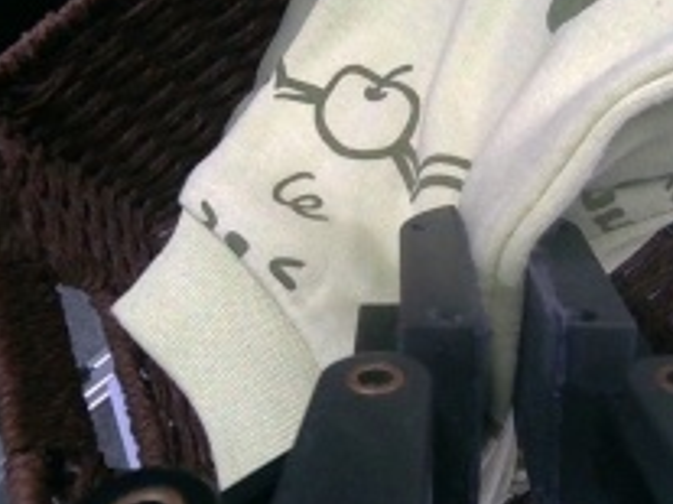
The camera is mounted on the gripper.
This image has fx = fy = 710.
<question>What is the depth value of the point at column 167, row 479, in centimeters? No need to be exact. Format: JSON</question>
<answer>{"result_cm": 7}</answer>
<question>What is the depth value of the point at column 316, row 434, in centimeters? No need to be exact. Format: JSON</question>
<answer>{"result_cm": 7}</answer>
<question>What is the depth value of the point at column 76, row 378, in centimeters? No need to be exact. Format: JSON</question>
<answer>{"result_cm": 23}</answer>
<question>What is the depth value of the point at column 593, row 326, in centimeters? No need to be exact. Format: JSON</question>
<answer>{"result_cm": 7}</answer>
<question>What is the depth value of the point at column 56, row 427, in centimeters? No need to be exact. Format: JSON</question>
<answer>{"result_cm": 21}</answer>
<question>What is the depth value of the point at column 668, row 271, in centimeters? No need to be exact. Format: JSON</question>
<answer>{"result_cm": 24}</answer>
